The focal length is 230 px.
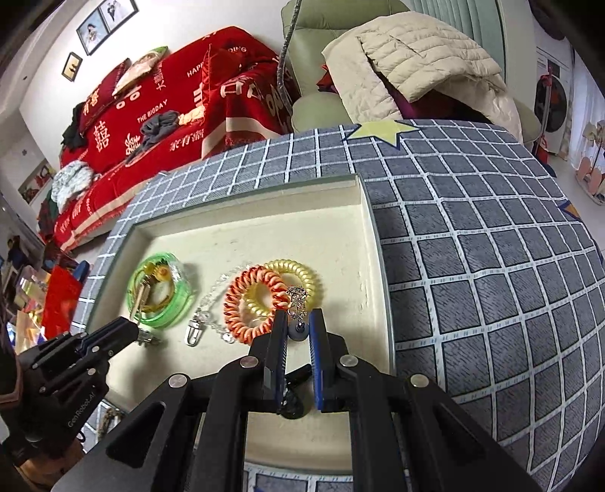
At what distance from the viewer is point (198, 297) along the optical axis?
0.194 meters

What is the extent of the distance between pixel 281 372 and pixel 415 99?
22.51 inches

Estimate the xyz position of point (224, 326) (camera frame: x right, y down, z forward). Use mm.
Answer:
(-56, 52, 170)

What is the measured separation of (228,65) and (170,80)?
2.088 feet

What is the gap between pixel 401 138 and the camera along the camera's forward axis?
0.269 metres

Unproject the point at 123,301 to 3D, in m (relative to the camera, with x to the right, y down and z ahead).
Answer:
(-0.208, 0.051, 0.222)

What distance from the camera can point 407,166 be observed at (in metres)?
0.231

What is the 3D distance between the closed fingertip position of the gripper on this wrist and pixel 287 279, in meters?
0.052

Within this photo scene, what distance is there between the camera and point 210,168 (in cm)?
35.0

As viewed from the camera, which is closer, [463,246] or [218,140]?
[463,246]

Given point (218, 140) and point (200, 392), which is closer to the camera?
point (200, 392)

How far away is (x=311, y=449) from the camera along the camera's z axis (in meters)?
0.105

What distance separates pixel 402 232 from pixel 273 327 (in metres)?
0.137

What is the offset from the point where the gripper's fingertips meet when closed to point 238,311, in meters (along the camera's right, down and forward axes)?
(-0.042, 0.001, 0.029)

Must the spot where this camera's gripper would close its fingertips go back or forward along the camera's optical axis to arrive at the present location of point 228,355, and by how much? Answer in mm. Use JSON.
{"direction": "forward", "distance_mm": 26}

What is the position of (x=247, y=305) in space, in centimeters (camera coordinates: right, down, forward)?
(-3.5, 3.4, 16.4)

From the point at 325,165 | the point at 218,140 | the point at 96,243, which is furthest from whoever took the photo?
the point at 96,243

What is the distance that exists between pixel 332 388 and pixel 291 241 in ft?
0.488

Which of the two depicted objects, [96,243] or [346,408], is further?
[96,243]

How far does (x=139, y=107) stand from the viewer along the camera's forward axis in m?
1.119

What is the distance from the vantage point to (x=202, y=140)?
834 mm

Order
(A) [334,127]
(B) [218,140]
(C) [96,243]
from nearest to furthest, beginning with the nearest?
1. (A) [334,127]
2. (B) [218,140]
3. (C) [96,243]

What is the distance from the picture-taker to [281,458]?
0.105 metres

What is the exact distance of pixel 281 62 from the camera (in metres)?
0.526

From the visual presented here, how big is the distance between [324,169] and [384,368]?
225 millimetres

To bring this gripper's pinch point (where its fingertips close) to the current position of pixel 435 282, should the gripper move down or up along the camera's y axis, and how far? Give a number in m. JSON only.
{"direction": "up", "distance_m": 0.019}

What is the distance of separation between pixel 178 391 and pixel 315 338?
0.059 meters
